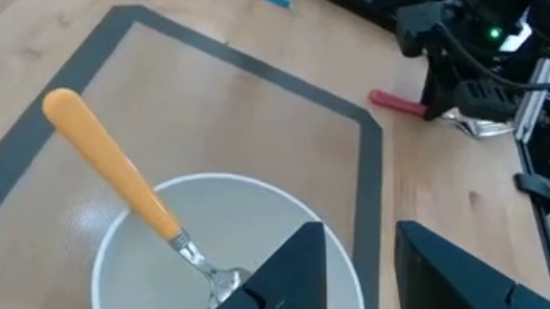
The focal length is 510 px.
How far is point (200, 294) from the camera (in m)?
0.328
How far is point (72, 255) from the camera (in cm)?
31.3
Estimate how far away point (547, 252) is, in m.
0.532
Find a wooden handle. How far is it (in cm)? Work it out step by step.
Pixel: (67, 113)
Endpoints: (51, 92), (169, 240)
Span in the image = √((169 - 51)² + (240 - 92)²) = 189 px
Actual span ≈ 9.6 cm
Depth = focal length × actual span / span in the image = 510 × 9.6 / 189 = 25.9 cm
